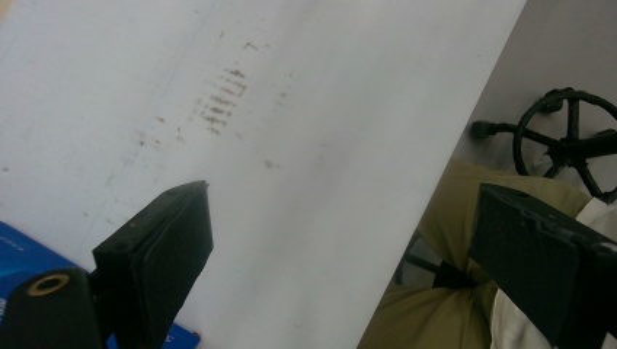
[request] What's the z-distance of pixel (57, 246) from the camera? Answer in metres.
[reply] 0.326 m
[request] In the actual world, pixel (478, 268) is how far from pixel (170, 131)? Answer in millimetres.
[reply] 462 mm
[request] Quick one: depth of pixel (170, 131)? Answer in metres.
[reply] 0.334 m
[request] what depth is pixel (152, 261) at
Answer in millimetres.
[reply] 66 mm
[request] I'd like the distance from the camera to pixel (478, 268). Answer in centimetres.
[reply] 47.1 cm
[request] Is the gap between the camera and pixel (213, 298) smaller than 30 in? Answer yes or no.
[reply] yes
